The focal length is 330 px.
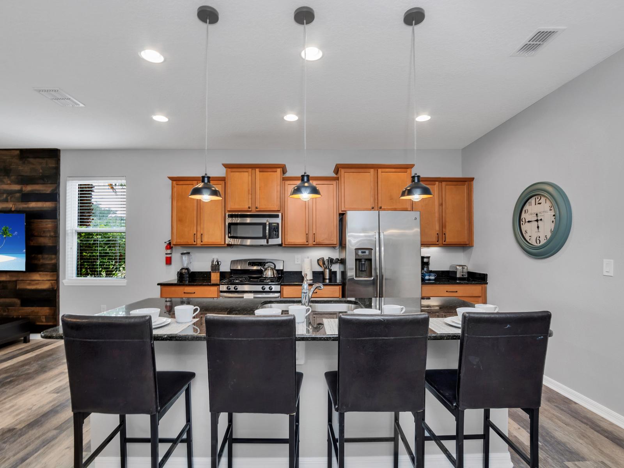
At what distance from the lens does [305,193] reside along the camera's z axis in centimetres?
235

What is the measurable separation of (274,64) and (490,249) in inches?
132

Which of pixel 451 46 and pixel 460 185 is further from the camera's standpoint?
pixel 460 185

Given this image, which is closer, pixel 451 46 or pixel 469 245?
pixel 451 46

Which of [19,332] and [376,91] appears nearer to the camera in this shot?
[376,91]

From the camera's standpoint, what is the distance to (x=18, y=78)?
2729 mm

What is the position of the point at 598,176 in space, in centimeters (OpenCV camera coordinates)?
(227, -46, 262)

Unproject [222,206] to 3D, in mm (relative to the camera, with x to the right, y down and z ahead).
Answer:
(-1216, -375, 4500)

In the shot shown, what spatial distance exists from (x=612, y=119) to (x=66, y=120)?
5144 mm

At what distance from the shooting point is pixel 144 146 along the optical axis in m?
4.68

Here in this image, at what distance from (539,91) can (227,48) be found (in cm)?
277

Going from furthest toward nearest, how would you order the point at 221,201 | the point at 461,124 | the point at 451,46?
the point at 221,201 → the point at 461,124 → the point at 451,46

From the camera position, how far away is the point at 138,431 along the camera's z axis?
1.93 metres

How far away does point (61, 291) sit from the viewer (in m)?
4.77

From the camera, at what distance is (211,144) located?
15.0 feet

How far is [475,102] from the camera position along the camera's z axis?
10.6 feet

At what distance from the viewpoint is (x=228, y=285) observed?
4133 millimetres

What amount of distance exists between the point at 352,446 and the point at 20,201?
5523mm

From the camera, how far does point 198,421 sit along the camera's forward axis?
1923 millimetres

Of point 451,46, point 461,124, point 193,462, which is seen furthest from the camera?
point 461,124

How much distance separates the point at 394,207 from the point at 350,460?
10.2 ft

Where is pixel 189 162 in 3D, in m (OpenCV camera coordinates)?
(-1.79, -1.04, 4.82)

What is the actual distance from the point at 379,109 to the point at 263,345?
9.07 ft
